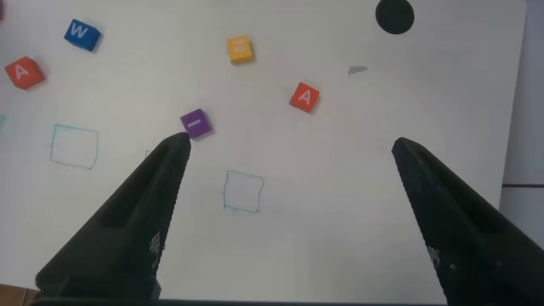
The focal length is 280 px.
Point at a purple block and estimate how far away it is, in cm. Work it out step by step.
Position in the image: (195, 122)
Endpoints: (190, 113), (201, 134)
Apparent size = sqrt((201 - 190)**2 + (134 - 113)**2) = 24 px
Physical size ~ 3.1 cm
Depth = focal length * physical size / apparent size = 280 * 3.1 / 24 = 36.2 cm
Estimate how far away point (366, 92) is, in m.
0.392
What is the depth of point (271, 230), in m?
0.369
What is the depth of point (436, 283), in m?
0.379
